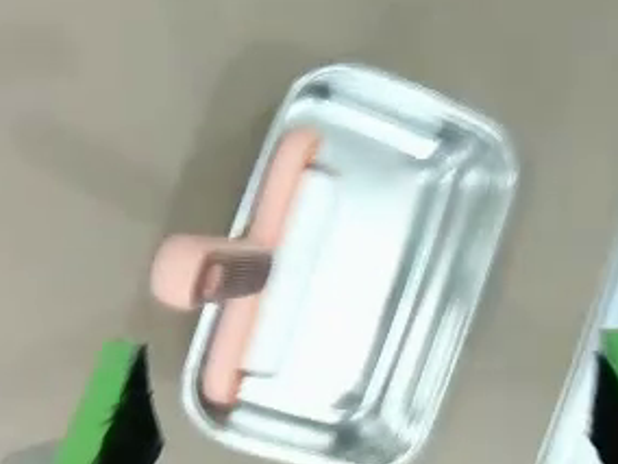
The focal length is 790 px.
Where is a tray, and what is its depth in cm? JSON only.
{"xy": [371, 299], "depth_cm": 43.1}
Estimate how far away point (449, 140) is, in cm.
42.5
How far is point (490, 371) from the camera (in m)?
0.457
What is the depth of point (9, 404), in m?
0.369
